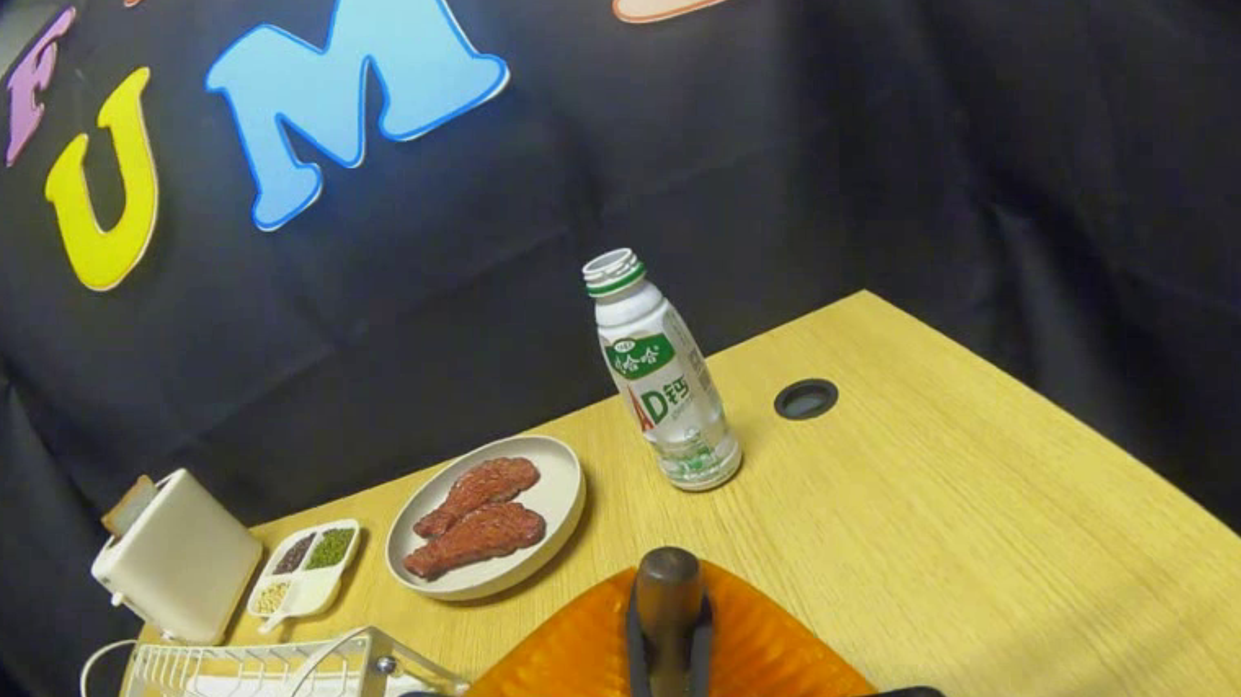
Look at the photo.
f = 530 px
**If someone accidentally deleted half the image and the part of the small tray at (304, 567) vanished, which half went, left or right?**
left

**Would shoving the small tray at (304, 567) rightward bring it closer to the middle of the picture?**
yes

